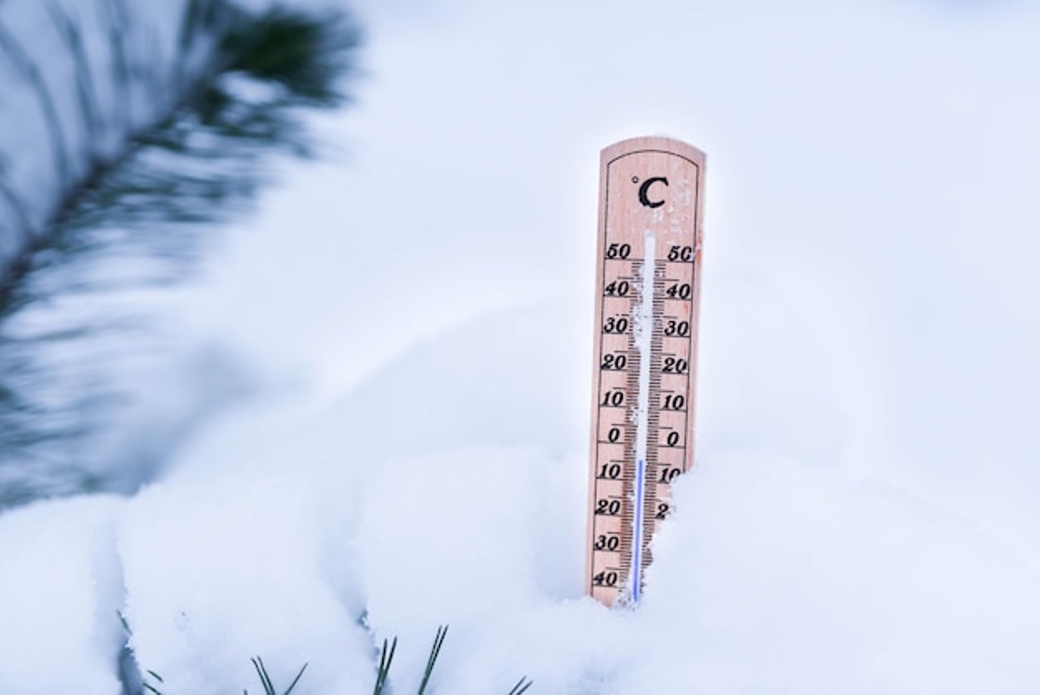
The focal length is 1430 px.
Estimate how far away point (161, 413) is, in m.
0.630
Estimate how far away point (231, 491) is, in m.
0.569
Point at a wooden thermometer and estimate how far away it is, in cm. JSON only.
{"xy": [642, 354], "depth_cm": 53.7}
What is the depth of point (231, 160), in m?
0.533
